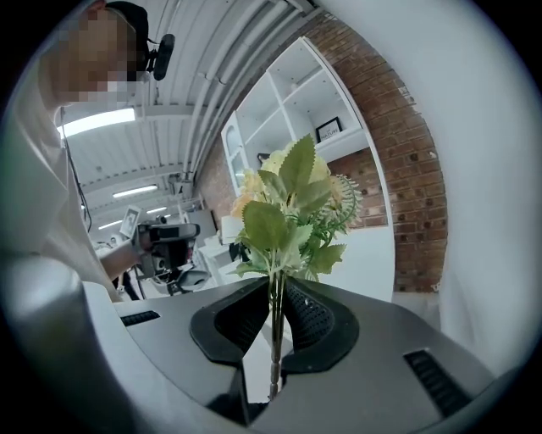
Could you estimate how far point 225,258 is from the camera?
152.0 centimeters
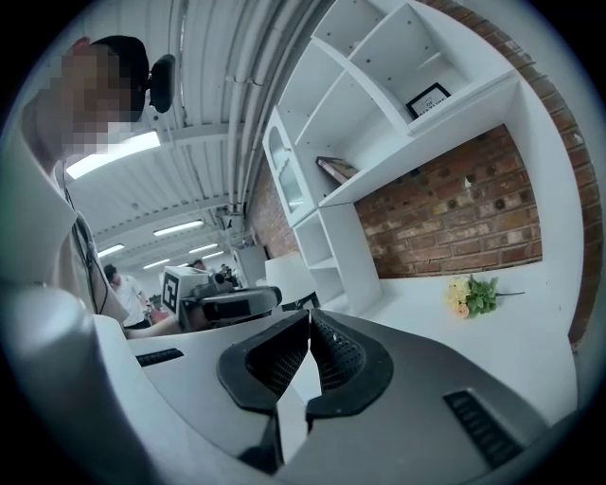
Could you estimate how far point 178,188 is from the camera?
206.7 centimeters
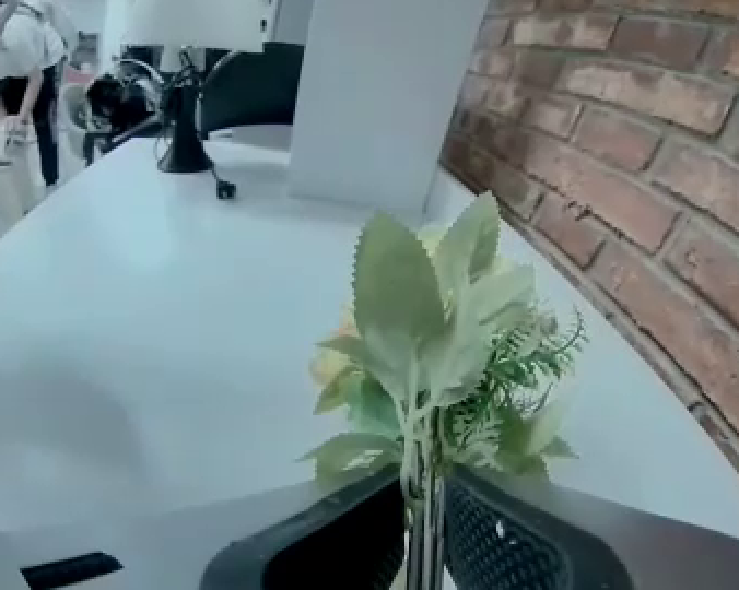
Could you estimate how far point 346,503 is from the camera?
8.0 centimeters
